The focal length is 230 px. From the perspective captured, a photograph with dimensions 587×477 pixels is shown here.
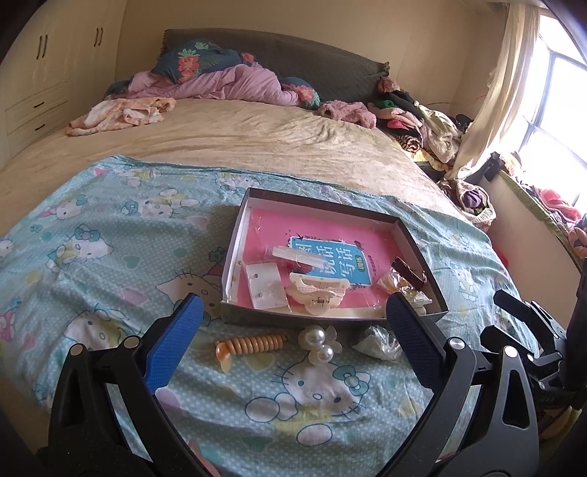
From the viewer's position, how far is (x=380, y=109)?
1558mm

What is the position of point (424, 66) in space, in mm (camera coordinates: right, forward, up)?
(1401, 1605, 1784)

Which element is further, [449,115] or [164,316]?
[449,115]

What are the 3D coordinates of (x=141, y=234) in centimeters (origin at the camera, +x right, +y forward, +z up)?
(-22.1, 27.6, 0.0)

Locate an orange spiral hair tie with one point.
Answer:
(250,345)

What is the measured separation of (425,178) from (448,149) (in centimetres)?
92.3

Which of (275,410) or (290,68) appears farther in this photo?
(290,68)

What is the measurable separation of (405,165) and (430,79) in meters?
1.862

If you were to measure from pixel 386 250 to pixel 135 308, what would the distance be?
15.38 inches

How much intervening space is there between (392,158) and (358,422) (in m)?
1.005

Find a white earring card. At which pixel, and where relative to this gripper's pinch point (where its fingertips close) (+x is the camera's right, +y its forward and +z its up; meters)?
(266, 286), offset (-0.031, 0.127, -0.027)

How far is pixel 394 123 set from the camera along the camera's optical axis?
57.50 inches

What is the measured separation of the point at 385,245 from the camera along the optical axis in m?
0.395

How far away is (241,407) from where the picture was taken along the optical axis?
0.159 meters

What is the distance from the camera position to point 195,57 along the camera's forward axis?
3.002ft

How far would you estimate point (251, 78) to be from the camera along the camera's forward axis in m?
1.152

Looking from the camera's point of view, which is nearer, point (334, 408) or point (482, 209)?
point (334, 408)

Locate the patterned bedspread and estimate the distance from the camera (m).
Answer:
[110,257], 0.234 m

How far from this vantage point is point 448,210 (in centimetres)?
65.3

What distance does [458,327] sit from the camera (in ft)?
0.906

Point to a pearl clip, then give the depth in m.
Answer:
[319, 345], 0.206 m
